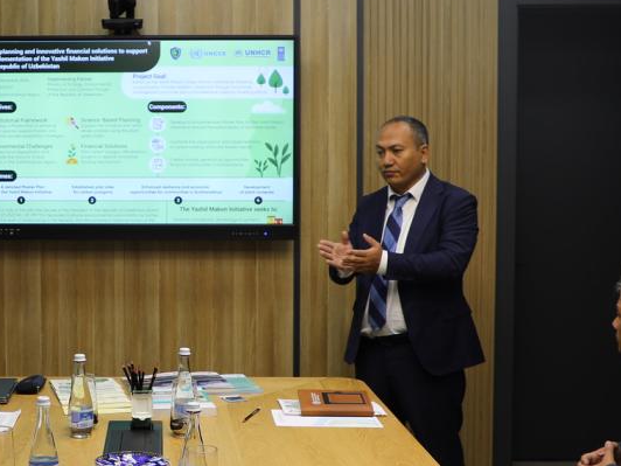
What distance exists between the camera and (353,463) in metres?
2.77

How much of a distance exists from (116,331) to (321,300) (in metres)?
0.96

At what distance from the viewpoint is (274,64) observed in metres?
4.75

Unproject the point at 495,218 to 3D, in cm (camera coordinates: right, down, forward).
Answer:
(82, -6, 501)

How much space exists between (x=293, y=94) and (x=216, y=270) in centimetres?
87

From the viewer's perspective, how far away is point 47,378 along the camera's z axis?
358 centimetres

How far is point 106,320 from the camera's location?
189 inches

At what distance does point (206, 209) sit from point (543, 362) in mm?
2001

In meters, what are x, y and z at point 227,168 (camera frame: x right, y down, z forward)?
(-0.38, -0.29, 4.75)

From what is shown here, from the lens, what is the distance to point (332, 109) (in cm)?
488

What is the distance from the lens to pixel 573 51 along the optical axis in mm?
5529

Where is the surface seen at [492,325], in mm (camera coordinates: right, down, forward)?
(808, 421, 5024)

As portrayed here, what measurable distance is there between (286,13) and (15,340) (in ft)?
6.39

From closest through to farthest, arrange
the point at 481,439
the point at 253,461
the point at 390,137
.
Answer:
1. the point at 253,461
2. the point at 390,137
3. the point at 481,439

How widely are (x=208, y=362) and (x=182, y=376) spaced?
5.62ft

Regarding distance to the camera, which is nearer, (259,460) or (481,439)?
(259,460)

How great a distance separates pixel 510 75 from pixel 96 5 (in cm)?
191

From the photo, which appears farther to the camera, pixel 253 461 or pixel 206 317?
pixel 206 317

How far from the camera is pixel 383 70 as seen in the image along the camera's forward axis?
193 inches

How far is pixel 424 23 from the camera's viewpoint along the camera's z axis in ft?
16.2

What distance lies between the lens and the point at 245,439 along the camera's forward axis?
295 cm

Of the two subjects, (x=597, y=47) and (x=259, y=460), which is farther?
(x=597, y=47)

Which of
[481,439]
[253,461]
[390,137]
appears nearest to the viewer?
[253,461]
